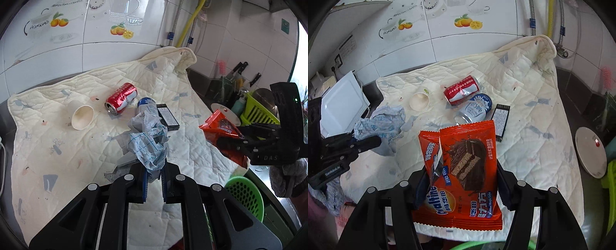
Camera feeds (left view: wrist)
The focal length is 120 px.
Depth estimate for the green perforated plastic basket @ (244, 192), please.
about 0.311 metres

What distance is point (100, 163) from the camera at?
about 0.236 metres

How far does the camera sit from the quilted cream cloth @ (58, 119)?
about 0.290 metres

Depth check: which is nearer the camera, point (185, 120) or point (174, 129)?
point (174, 129)

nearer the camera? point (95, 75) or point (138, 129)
point (138, 129)

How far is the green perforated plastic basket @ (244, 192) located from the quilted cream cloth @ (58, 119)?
about 0.731 metres

